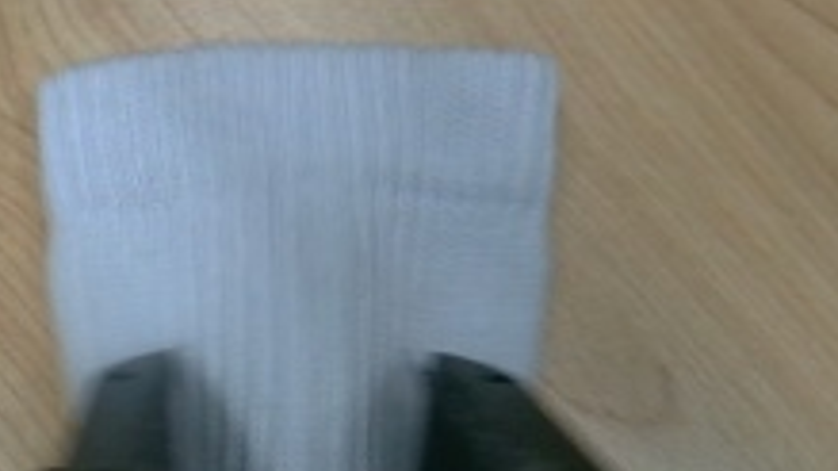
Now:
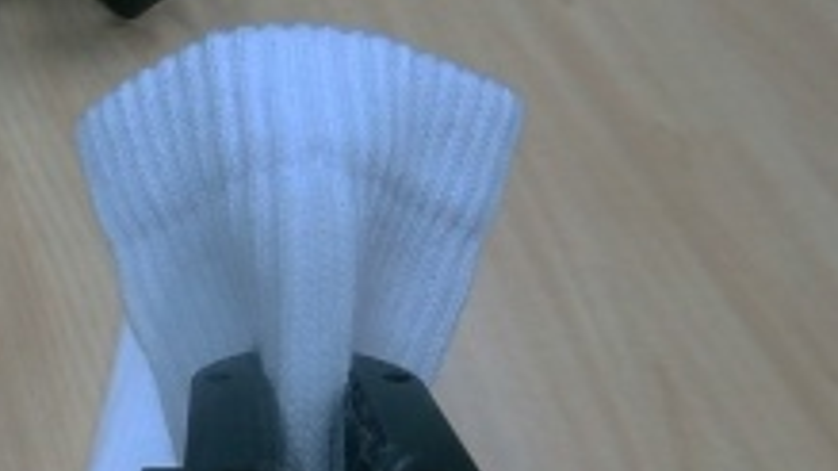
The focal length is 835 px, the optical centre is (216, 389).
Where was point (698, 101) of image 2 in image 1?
out of view
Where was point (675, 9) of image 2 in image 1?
out of view
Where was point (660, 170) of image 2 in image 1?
out of view
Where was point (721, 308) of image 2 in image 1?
out of view
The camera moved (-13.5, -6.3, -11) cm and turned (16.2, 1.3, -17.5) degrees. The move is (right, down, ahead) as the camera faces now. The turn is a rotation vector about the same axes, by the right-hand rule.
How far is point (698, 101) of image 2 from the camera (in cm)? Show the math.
Same point in image 1: out of view, so can't triangulate
Depth by eye ≈ 31.6 cm
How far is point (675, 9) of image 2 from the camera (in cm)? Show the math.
Same point in image 1: out of view, so can't triangulate
Depth by eye ≈ 33.6 cm
